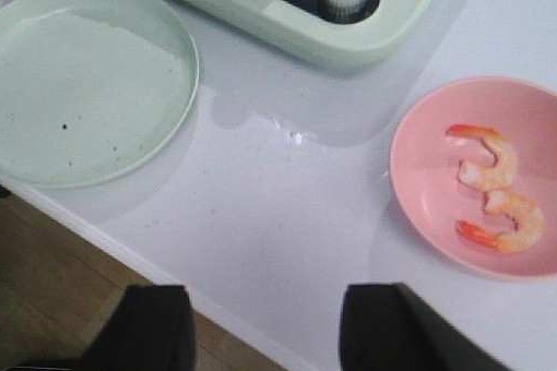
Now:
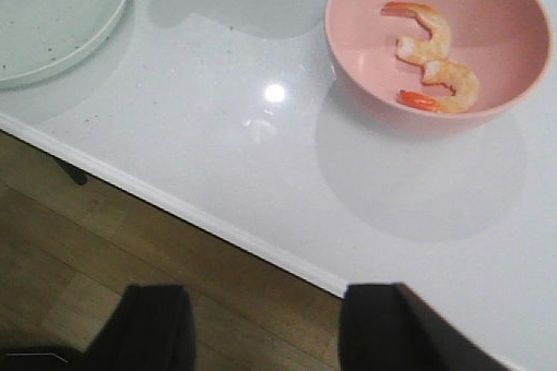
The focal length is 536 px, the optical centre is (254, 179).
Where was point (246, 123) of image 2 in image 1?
[300, 238]
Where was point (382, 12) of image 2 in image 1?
[448, 133]
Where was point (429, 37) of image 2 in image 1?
[495, 163]
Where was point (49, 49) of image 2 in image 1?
[114, 148]
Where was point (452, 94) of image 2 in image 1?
[515, 227]
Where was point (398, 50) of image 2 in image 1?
[460, 174]
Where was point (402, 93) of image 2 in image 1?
[462, 223]
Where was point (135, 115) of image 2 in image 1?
[193, 222]
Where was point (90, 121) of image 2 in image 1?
[149, 226]
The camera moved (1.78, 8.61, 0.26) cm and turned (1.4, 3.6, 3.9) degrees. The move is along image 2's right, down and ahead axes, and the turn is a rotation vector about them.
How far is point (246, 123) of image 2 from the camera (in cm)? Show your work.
In image 1: (300, 238)
Lens distortion: small
Corrected for the turn = (300, 238) rotated by (-1.4, -3.6, -3.9) degrees = (271, 249)
Disparity in y = 249 - 123 = 126 px
Pixels from centre = 249 - 179 = 70 px
Depth = (focal length × move down - pixels from centre × move ahead) / disparity = (536 × 8.61 - 70 × 0.26) / 126 = (4614.96 - 18.2) / 126 = 4596.76 / 126 = 36.5 cm
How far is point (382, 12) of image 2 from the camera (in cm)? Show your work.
In image 1: (448, 133)
Lens distortion: small
Corrected for the turn = (448, 133) rotated by (-1.4, -3.6, -3.9) degrees = (407, 135)
Disparity in y = 135 - 12 = 123 px
Pixels from centre = 135 - 179 = -44 px
Depth = (focal length × move down - pixels from centre × move ahead) / disparity = (536 × 8.61 - (-44) × 0.26) / 123 = (4614.96 - (-11.44)) / 123 = 4626.4 / 123 = 37.6 cm
